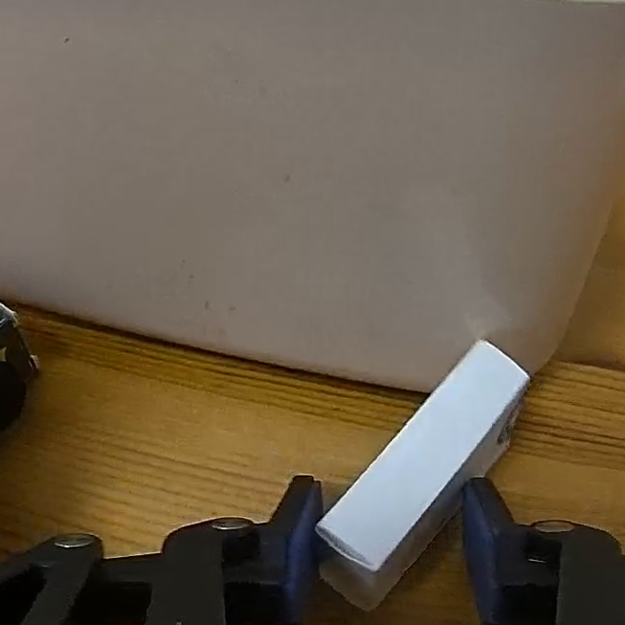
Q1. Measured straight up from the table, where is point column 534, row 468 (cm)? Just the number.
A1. 0.0

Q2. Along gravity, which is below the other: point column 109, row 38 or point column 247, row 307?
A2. point column 247, row 307

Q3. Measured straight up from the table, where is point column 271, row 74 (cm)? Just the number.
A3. 9.8

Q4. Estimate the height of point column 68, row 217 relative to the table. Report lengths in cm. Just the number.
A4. 5.3

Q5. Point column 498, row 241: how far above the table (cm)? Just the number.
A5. 6.5

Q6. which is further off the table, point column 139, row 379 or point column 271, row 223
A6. point column 271, row 223

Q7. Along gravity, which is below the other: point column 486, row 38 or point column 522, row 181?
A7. point column 522, row 181

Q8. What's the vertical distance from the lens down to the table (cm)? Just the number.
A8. 15.3

